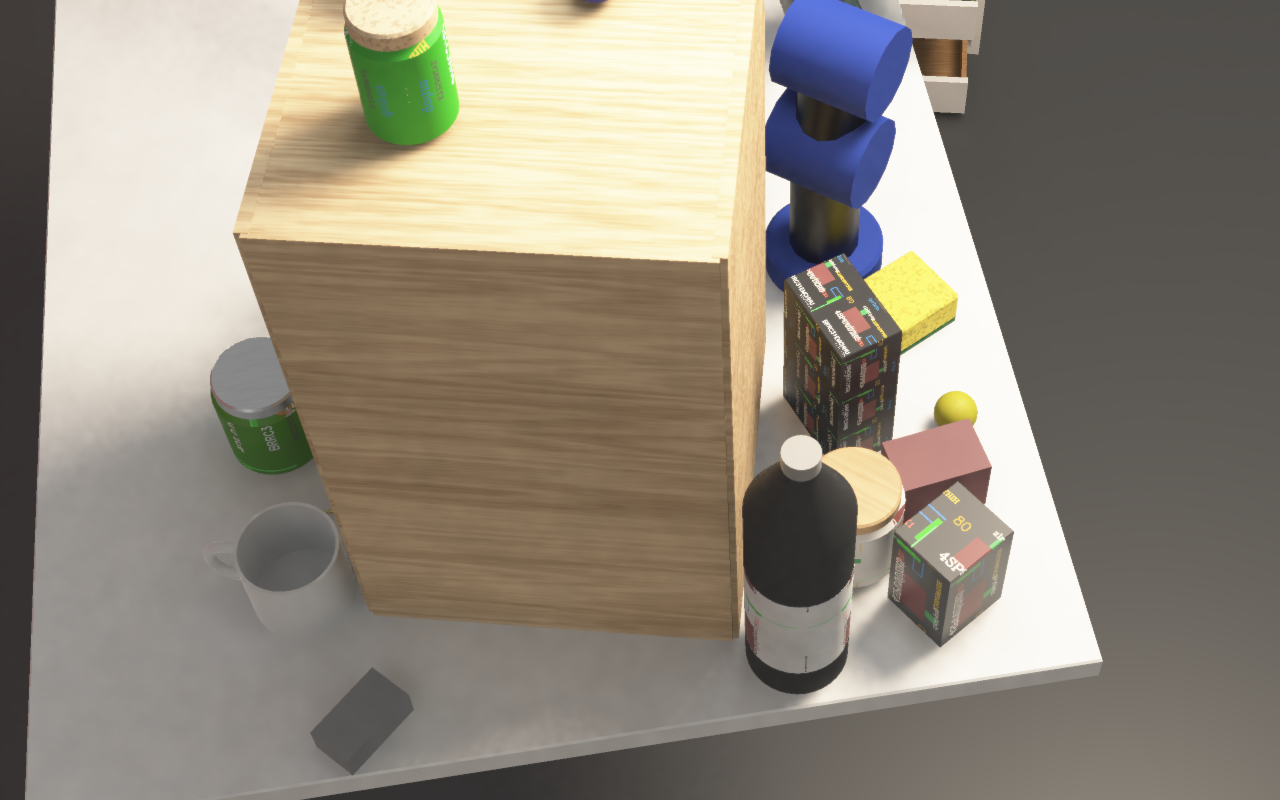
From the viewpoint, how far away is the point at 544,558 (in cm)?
159.6

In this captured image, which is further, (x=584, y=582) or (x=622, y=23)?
(x=584, y=582)

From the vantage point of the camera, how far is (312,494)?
1.789 meters

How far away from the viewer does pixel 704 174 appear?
4.227ft

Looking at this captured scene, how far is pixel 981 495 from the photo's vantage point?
1729 mm

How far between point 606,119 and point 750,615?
464 millimetres

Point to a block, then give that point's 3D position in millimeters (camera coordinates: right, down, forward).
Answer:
[362,721], at (-231, 268, 1627)

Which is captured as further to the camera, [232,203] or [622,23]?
[232,203]

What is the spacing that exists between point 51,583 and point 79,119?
56.4cm

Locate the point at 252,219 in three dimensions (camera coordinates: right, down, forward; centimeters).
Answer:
(-25.6, -11.9, 128.8)

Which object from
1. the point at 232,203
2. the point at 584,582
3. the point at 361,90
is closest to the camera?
the point at 361,90

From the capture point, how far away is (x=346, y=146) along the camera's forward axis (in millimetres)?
1320

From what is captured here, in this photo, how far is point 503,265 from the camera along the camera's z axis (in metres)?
1.273

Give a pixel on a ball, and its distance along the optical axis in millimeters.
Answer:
(955, 408), 1758 millimeters

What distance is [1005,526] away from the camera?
159.9 centimetres

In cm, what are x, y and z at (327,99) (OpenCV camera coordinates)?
(-21.5, -20.7, 134.5)

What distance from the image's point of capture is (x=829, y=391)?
168.9cm

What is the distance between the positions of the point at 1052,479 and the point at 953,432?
3.872 feet

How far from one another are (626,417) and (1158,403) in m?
1.693
